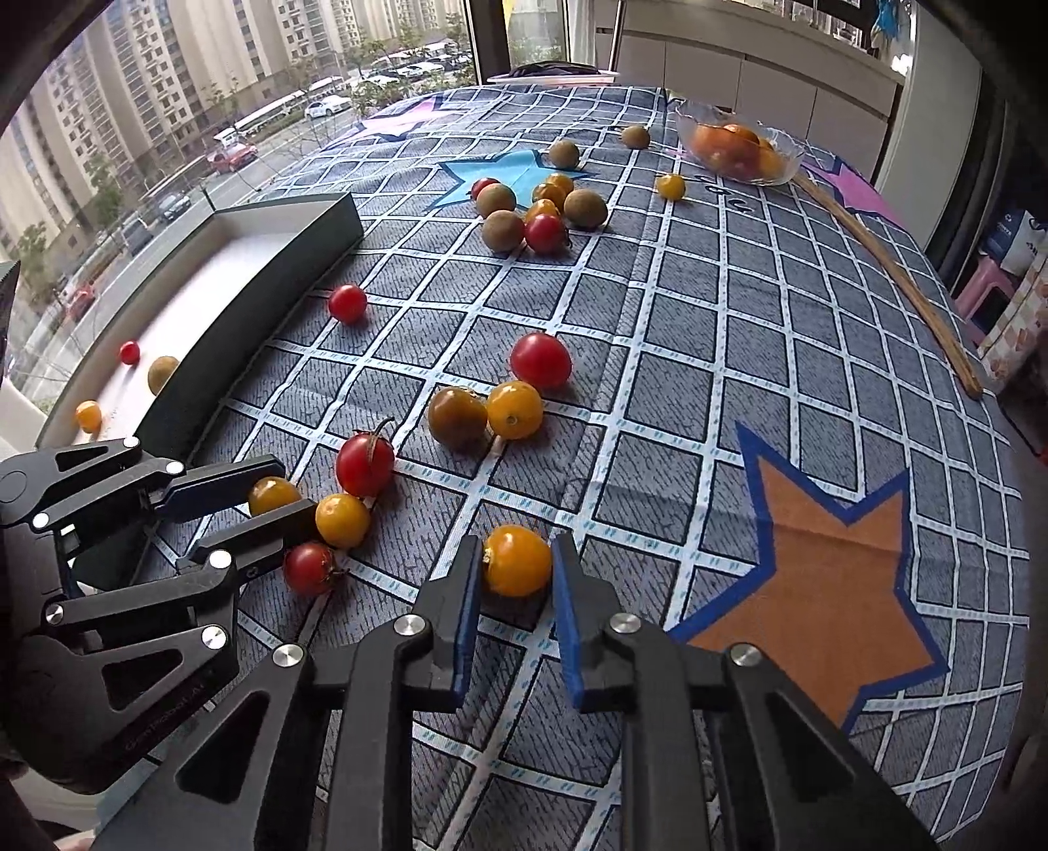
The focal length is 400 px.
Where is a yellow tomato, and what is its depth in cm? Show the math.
Pixel: (518, 560)
Opposite edges: (518, 525), (518, 596)
Size in pixels = 596 - 525 = 71 px
Physical size ≈ 2.1 cm
Distance = focal length * physical size / size in pixels = 400 * 2.1 / 71 = 11.8 cm
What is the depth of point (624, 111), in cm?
37.0
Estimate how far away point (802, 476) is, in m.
0.134
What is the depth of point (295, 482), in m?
0.155
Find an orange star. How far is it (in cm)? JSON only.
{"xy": [824, 604], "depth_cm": 10.8}
